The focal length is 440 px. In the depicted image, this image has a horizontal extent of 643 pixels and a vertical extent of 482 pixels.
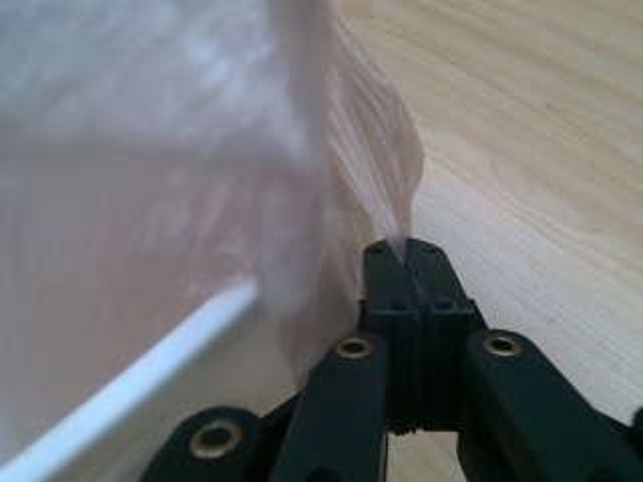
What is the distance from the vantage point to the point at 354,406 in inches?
2.23

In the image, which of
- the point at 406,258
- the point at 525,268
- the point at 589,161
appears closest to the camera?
the point at 406,258

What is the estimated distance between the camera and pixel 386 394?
6.0 centimetres

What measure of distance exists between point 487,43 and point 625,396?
0.856 ft

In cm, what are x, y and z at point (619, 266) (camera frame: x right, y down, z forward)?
(15.4, 1.3, 21.1)

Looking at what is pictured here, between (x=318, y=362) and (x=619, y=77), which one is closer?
(x=318, y=362)

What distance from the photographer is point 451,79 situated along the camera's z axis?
30.9 cm

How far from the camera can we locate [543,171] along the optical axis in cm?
25.1

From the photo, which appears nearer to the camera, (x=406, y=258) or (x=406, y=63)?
(x=406, y=258)

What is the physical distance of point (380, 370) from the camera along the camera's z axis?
0.209 feet

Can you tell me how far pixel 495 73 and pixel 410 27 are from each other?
0.09 m

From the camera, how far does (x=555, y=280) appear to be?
0.707 feet

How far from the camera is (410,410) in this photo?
0.260 feet

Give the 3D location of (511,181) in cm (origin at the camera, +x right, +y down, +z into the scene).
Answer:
(11.4, -3.6, 25.2)

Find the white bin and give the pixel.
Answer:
(137,396)

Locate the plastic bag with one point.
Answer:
(137, 151)

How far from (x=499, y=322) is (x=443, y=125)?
0.14 metres

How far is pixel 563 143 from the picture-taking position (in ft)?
0.84
